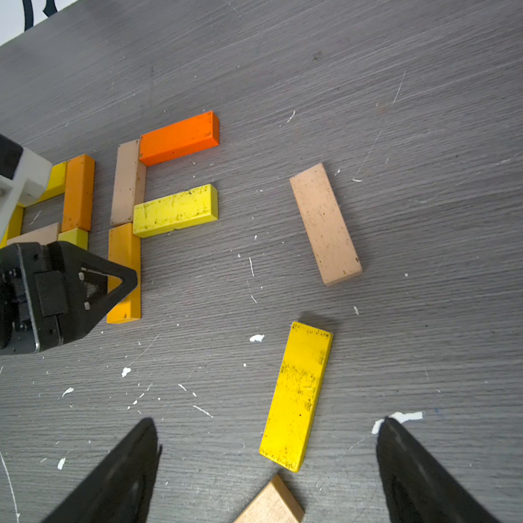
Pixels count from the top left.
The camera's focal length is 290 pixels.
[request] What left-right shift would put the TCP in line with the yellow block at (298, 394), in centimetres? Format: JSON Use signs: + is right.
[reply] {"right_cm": 1.6}
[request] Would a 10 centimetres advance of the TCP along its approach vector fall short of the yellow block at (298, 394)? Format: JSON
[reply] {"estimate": false}
